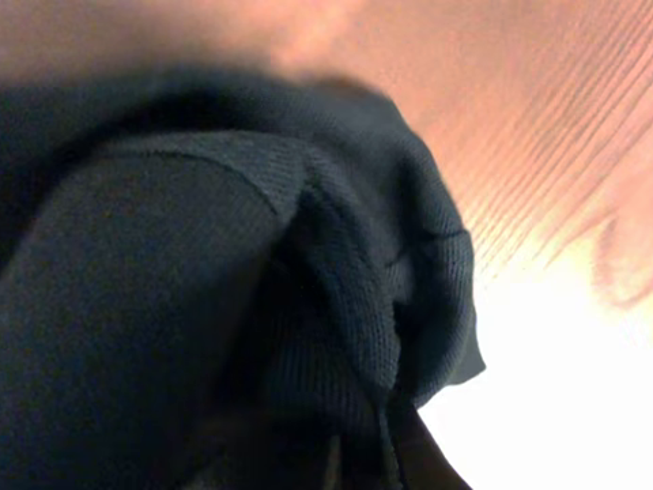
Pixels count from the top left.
Along the camera's viewing axis, the dark knit cloth seen at column 195, row 272 is 0.098 meters out.
Along the camera's viewing axis, the spot at pixel column 464, row 36 is 0.225 meters out.
Along the camera's viewing axis, the spot at pixel column 119, row 172 is 0.104 meters out.
Along the camera's viewing axis, the spot at pixel column 557, row 391 is 0.233 meters out.
Along the camera's viewing axis, the spot at pixel column 196, row 25 is 0.217 meters out.
Along the camera's viewing axis, the spot at pixel column 227, row 180 is 0.102 meters out.
